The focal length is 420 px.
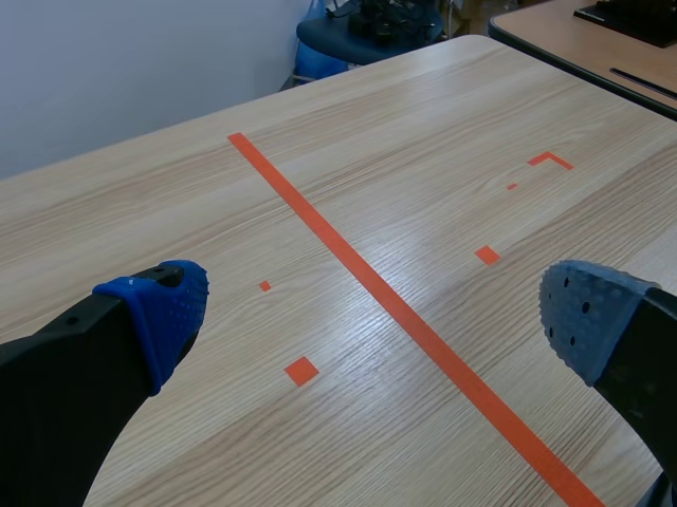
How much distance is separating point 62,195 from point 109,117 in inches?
23.19

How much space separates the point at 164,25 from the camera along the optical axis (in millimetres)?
1017

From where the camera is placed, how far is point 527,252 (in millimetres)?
415

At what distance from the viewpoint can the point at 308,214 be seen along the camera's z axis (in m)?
0.437

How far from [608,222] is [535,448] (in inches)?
11.08

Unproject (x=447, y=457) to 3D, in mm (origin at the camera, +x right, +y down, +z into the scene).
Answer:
(74, 137, 287)

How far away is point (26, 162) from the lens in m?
0.759

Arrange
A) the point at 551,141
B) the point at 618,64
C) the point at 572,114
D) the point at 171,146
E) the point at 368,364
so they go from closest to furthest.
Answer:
the point at 368,364 < the point at 171,146 < the point at 551,141 < the point at 572,114 < the point at 618,64

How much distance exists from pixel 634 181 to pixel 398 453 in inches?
17.52

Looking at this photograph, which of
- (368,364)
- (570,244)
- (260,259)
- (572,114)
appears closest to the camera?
(368,364)

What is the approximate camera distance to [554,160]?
0.520m

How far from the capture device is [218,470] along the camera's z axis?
27.7cm

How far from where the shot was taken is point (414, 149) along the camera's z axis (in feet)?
1.707

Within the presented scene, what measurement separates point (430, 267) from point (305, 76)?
1.773 meters

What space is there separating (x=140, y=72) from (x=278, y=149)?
2.274ft

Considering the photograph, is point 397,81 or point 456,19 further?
point 456,19

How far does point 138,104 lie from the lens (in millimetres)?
1003

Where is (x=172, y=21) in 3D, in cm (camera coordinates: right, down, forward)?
(-42.9, -61.0, 104.3)

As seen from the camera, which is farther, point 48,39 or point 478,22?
point 478,22

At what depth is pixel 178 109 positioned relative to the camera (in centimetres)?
116.6

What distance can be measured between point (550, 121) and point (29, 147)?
886 mm

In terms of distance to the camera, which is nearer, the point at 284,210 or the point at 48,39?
the point at 284,210

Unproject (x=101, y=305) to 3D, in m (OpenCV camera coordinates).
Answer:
(-0.048, 0.009, 0.083)
